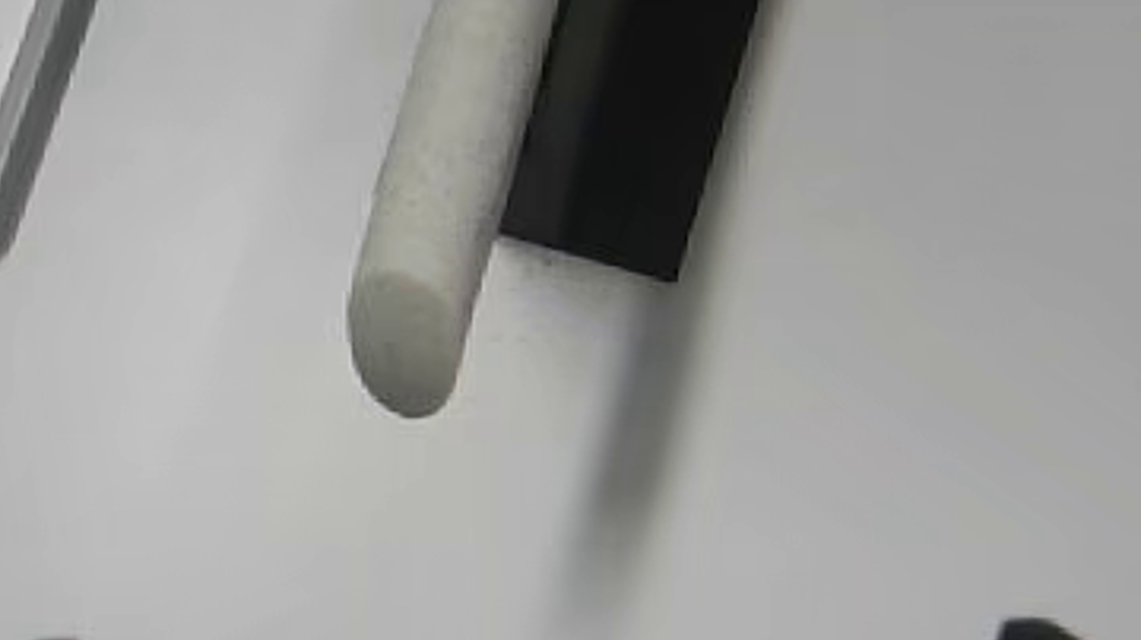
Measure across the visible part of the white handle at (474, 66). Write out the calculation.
Actual size ~ 2.0 cm
Endpoints: (418, 51), (537, 84)
Size in pixels = sqrt((537 - 418)**2 + (84 - 51)**2) = 123 px
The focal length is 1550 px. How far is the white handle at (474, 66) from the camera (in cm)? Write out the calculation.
Distance = focal length * actual size / size in pixels = 1550 * 2.0 / 123 = 25.2 cm
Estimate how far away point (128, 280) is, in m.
0.390
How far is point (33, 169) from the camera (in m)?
0.394
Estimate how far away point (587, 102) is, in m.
0.387
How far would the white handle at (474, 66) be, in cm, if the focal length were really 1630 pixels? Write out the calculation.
Distance = focal length * actual size / size in pixels = 1630 * 2.0 / 123 = 26.5 cm
